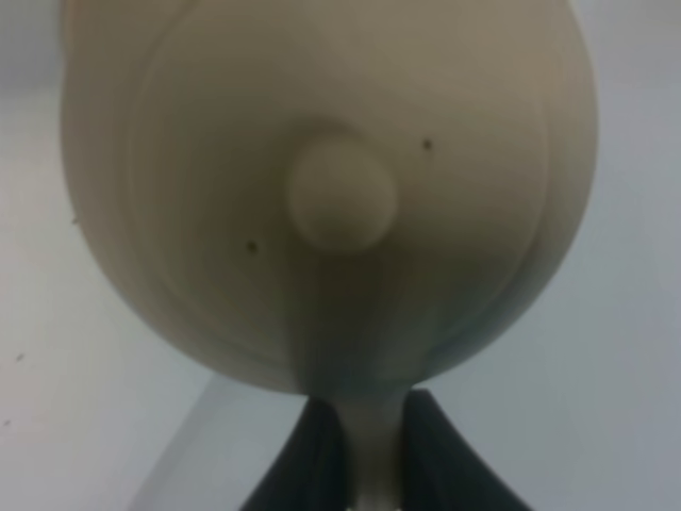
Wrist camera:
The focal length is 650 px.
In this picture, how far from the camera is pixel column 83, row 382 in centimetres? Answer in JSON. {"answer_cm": 35.9}
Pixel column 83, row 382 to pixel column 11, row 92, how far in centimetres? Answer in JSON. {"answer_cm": 22.9}
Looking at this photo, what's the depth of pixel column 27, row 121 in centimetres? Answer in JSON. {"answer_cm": 17.8}
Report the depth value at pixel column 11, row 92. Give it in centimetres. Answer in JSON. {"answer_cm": 16.7}
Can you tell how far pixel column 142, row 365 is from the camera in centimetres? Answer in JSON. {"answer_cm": 40.4}
